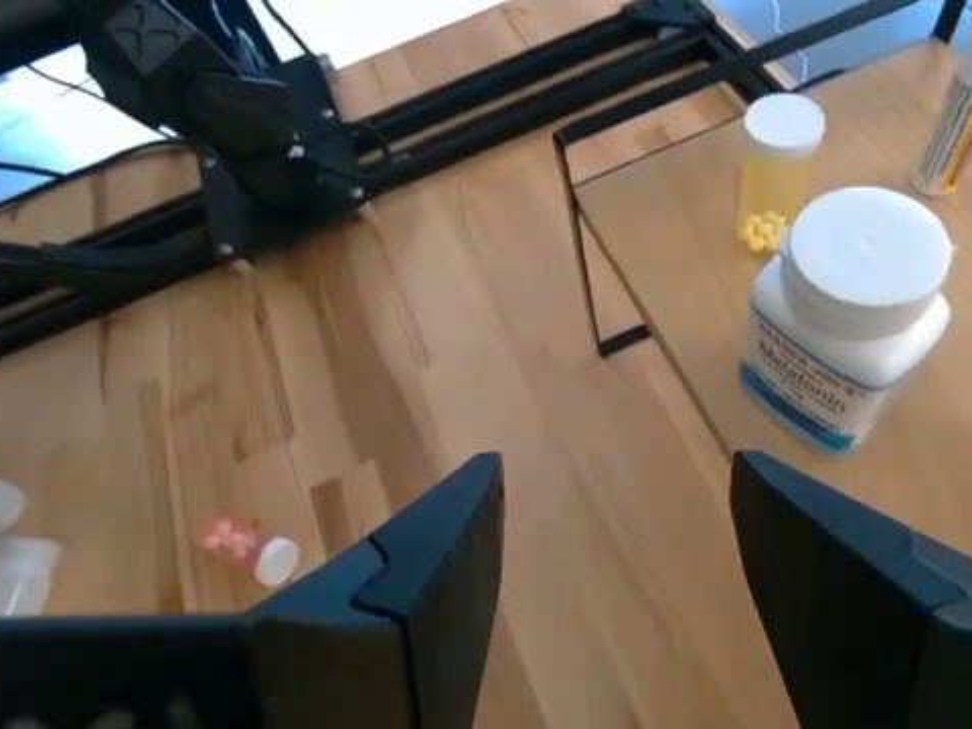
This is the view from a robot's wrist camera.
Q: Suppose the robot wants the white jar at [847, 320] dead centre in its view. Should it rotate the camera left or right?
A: right
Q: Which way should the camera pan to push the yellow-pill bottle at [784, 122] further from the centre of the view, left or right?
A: left
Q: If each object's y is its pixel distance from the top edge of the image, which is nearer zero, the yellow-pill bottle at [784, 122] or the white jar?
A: the yellow-pill bottle
